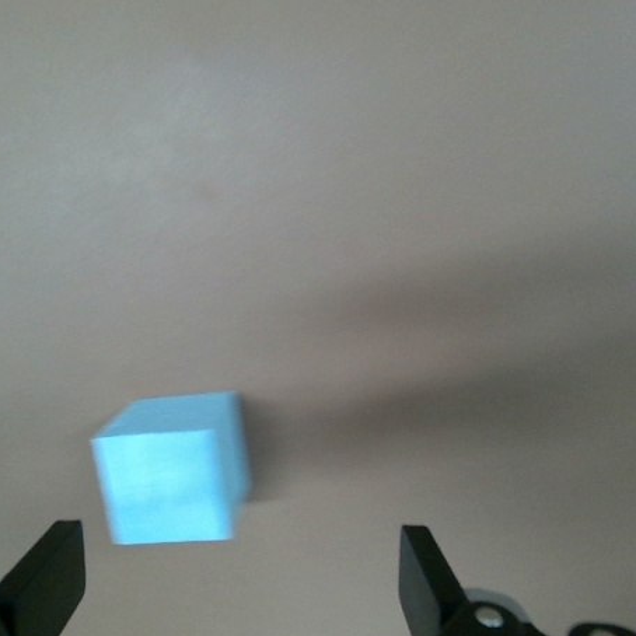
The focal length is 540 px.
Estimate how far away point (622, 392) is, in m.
0.297
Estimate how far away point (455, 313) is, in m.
0.295
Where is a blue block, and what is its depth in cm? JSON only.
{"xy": [171, 455], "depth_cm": 26.2}
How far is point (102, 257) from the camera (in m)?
0.305
